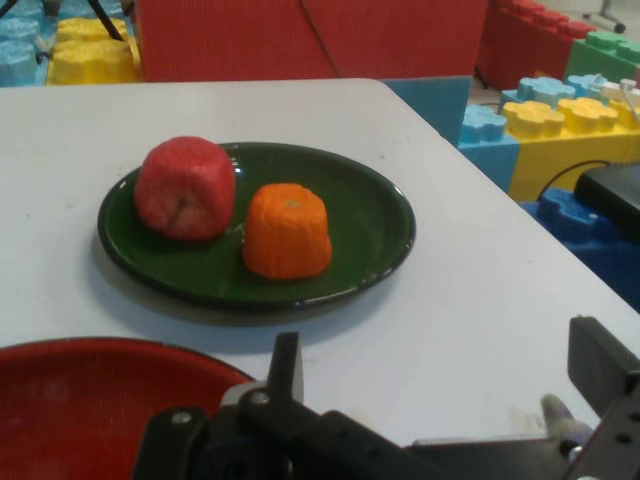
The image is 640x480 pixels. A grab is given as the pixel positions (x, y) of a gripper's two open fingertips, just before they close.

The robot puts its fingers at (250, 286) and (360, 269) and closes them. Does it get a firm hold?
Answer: No

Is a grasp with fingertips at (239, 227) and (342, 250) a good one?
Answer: Yes

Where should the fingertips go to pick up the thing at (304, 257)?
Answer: [[228, 236], [346, 243]]

